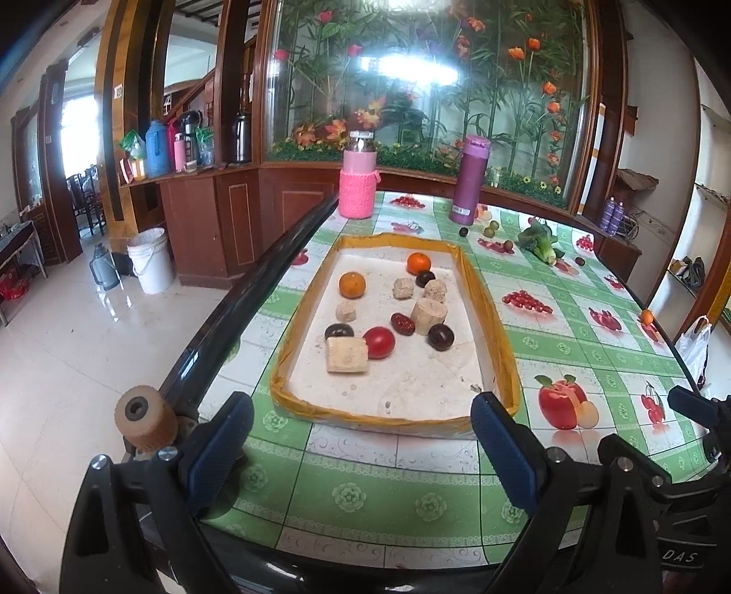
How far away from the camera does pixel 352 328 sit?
0.274 m

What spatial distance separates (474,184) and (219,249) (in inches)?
53.66

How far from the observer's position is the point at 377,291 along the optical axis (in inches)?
14.02

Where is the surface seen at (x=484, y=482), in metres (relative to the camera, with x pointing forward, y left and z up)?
(0.170, -0.093, -0.127)

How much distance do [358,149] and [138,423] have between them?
0.549m

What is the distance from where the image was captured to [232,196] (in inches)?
50.71

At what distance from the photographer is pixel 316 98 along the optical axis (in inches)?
43.30

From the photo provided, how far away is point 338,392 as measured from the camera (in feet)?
0.756

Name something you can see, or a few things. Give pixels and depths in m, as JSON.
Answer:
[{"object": "purple flask", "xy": [471, 181], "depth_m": 0.557}, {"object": "white bucket", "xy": [151, 261], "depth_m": 1.385}, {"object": "pink-sleeved bottle", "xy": [357, 183], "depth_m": 0.516}, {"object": "red tomato", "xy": [380, 342], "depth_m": 0.256}]

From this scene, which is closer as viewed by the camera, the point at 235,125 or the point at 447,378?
the point at 447,378

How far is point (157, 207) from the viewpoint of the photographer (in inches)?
60.86

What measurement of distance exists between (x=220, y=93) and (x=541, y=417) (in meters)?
1.748

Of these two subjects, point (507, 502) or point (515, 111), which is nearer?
point (507, 502)

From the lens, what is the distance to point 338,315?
11.80 inches

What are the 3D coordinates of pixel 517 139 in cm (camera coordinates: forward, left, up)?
(112.1, -84.3, 94.7)

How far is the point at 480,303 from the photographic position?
29.5 centimetres

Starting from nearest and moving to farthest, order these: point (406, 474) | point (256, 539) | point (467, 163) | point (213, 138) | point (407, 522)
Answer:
point (256, 539)
point (407, 522)
point (406, 474)
point (467, 163)
point (213, 138)

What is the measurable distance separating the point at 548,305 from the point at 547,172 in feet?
4.469
